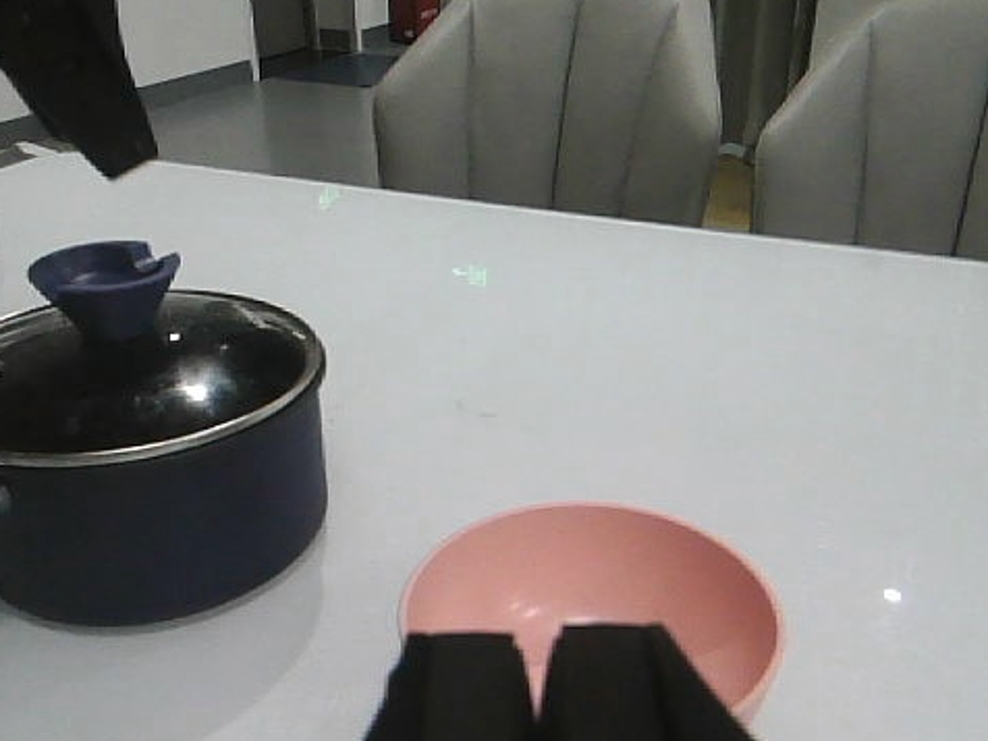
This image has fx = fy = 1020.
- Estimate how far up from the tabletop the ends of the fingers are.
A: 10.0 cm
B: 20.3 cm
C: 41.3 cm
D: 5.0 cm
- B
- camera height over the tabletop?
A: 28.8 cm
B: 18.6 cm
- A
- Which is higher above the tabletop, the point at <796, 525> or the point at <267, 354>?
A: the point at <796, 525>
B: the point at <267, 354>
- B
